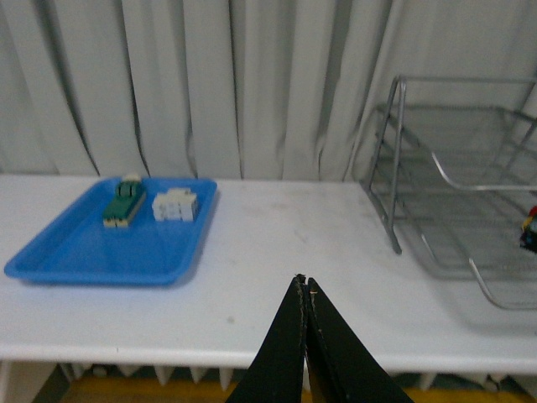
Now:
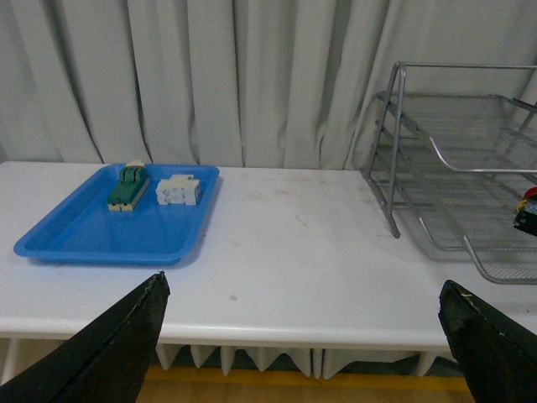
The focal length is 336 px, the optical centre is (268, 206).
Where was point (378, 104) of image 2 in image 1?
[378, 116]
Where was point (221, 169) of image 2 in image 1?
[218, 182]
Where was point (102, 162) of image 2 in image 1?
[98, 175]
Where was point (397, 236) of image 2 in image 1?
[398, 252]
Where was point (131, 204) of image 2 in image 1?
[126, 220]
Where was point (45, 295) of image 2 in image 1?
[36, 319]
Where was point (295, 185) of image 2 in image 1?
[294, 199]
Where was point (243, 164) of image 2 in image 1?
[241, 177]
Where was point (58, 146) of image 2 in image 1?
[53, 159]
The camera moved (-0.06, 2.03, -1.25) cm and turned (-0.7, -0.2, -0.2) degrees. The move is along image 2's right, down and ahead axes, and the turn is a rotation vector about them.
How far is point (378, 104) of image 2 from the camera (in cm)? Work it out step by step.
In image 1: (378, 116)
Lens distortion: small
Without the rotation = (378, 116) rotated by (0.7, 0.2, 0.2) degrees = (380, 112)
Shift in y = 112 − 104 = 8 px, too small to triangulate
Depth ≈ 69.4 cm
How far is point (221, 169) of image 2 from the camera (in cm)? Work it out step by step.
In image 1: (218, 182)
Lens distortion: small
Without the rotation = (218, 182) rotated by (0.7, 0.2, 0.2) degrees = (219, 178)
Shift in y = 178 − 169 = 9 px, too small to triangulate
Depth ≈ 80.4 cm
